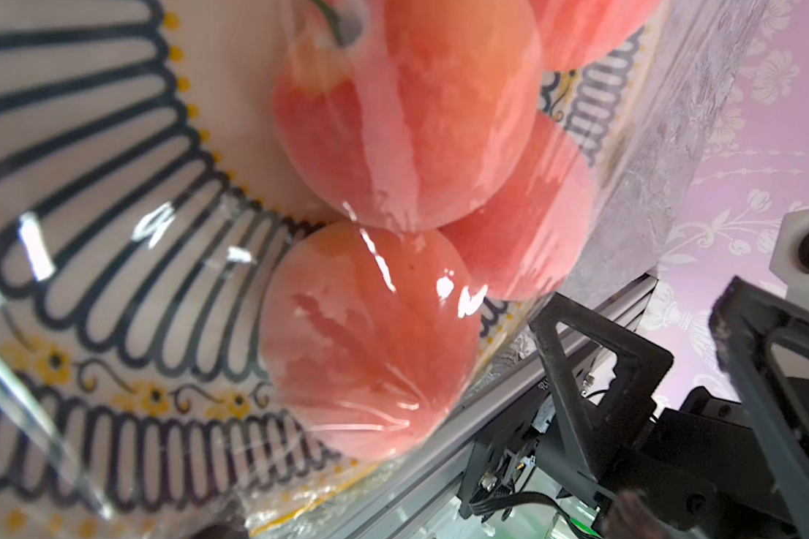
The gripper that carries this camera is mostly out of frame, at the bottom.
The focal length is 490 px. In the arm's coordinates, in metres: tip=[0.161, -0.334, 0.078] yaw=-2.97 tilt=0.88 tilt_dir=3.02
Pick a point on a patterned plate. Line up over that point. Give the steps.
Patterned plate: at (14, 20)
Going straight down, the gripper lands at: (372, 463)
Gap right in the image ≈ -0.017 m
Gap up in the image ≈ 0.080 m
Image right, in the arm's axes = (cos(yaw), sin(yaw)) = (cos(-2.97), sin(-2.97)) = (-0.985, -0.171)
Image up, in the arm's axes = (-sin(yaw), cos(yaw)) = (0.171, -0.985)
Move = gap right × image right + gap up × image up = -0.017 × (-0.985, -0.171) + 0.080 × (0.171, -0.985) = (0.030, -0.076) m
New position = tip + move = (0.161, -0.334) + (0.030, -0.076) = (0.191, -0.410) m
Distance to move = √(0.030² + (-0.076)²) = 0.082 m
Lined up to begin with (within 0.02 m)? 0.082 ≥ 0.02, so no
